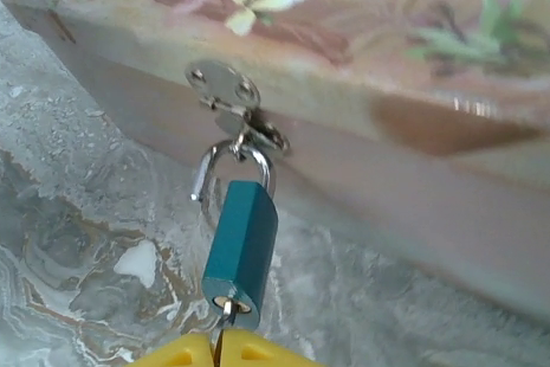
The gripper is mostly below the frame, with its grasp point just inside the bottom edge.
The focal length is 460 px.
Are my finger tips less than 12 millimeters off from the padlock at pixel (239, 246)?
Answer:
No
